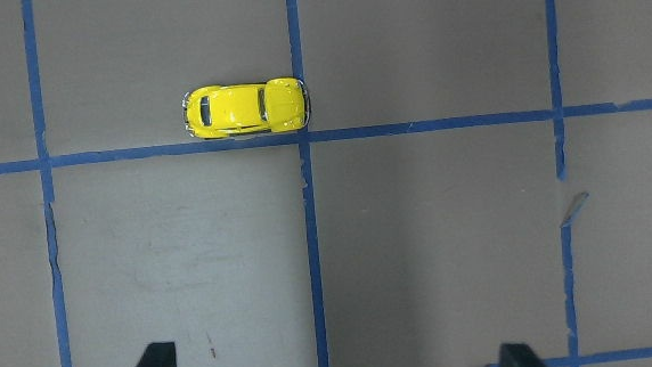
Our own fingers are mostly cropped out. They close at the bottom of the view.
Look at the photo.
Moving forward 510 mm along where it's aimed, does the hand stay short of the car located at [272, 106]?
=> No
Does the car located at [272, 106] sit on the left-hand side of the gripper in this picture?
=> Yes
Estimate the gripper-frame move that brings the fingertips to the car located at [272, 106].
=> Left 32 mm; up 75 mm; forward 312 mm
